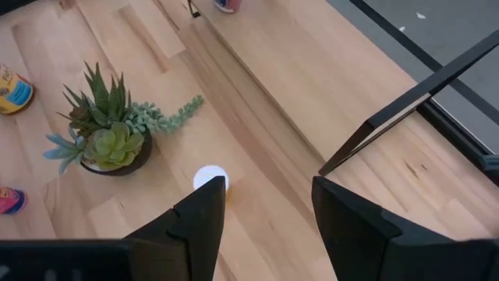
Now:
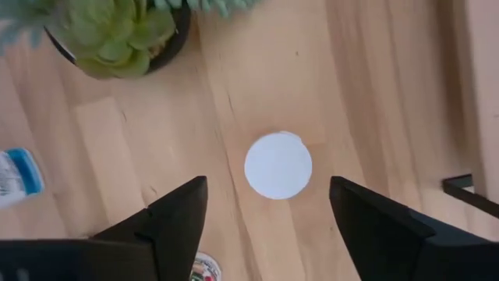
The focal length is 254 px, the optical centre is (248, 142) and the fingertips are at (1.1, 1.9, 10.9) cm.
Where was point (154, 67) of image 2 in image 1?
[138, 164]
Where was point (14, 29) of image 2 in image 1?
[67, 161]
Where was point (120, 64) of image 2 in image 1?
[120, 160]
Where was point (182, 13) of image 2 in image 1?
[146, 133]
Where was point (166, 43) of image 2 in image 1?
[141, 147]
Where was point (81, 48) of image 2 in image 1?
[101, 157]
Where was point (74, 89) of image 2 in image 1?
[87, 201]
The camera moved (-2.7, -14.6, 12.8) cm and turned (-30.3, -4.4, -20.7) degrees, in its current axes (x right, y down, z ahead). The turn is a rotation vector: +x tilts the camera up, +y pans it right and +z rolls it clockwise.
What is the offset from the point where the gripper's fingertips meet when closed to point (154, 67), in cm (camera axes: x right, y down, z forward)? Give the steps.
Match in image 1: (138, 164)
Lens distortion: small
Corrected for the turn = (138, 164) rotated by (30.3, 4.4, 20.7) degrees = (172, -18)
Parallax in y = -18 - 67 = -85 px
Pixels from centre = -18 - 142 = -160 px
Depth = (focal length * move down - pixels from centre * move ahead) / parallax = (254 * (-14.6) - (-160) * 12.8) / (-85) = (-3708.4 - (-2048)) / (-85) = -1660.4 / (-85) = 19.5 cm
Right of the camera = (x - centre x) * depth / focal length = (154 - 248) * 19.5 / 254 = -7.2 cm
Down from the camera = (y - centre y) * depth / focal length = (67 - 142) * 19.5 / 254 = -5.8 cm
From the fingertips = (right, down, depth) - fingertips = (-7.2, -5.8, 19.5) - (1.1, 1.9, 10.9) = (-8.3, -7.7, 8.6) cm
If I closed now, would that point be between the fingertips? no
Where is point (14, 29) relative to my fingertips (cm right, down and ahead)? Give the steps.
Match in image 1: (67, 161)
Lens distortion: small
Corrected for the turn = (67, 161) rotated by (30.3, 4.4, 20.7) degrees = (97, -51)
Parallax in x = 97 - 14 = 83 px
Pixels from centre = 97 - 248 = -151 px
Depth = (focal length * move right - pixels from centre * move ahead) / parallax = (254 * (-2.7) - (-151) * 12.8) / 83 = (-685.8 - (-1932.8)) / 83 = 1247 / 83 = 15.0 cm
Right of the camera ≈ -14.0 cm
Down from the camera ≈ -6.7 cm
From the fingertips = (right, down, depth) - fingertips = (-14.0, -6.7, 15.0) - (1.1, 1.9, 10.9) = (-15.1, -8.6, 4.1) cm
If I closed now, would that point be between the fingertips? no
